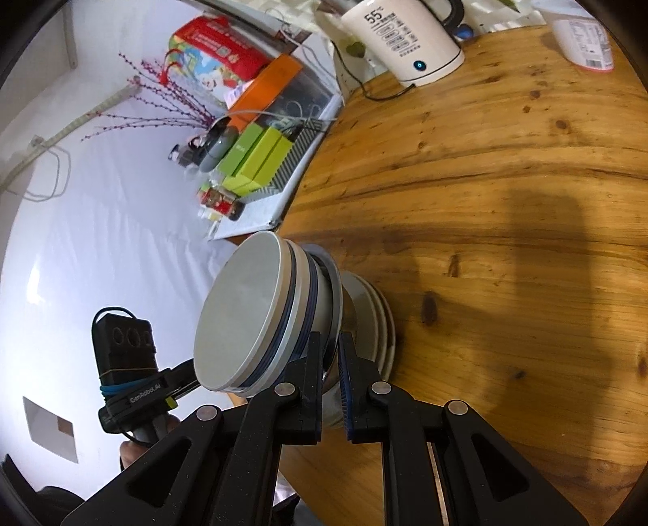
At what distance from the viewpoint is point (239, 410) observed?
7.0 centimetres

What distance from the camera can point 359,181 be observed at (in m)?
0.316

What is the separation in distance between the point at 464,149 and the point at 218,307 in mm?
275

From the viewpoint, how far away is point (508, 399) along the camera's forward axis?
105 mm

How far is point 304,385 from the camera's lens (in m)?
0.082

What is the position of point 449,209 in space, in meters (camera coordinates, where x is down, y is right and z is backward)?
(-0.058, 0.111, -0.194)

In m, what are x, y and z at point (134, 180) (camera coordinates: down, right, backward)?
(-0.430, -0.862, -0.830)

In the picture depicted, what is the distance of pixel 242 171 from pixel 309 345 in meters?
0.527

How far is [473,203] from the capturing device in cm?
17.7

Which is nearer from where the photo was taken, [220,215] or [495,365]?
[495,365]

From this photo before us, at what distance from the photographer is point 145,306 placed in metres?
0.948

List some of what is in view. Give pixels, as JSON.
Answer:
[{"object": "yogurt cup", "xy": [583, 36]}, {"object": "white kettle", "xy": [405, 36]}]

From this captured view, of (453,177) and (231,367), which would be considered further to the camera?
(453,177)

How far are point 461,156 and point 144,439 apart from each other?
41.5 centimetres

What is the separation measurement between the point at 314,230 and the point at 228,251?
935 mm

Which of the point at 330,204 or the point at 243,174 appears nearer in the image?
the point at 330,204

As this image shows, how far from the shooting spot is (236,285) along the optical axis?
182mm

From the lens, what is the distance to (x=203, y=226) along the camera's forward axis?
1.077 meters
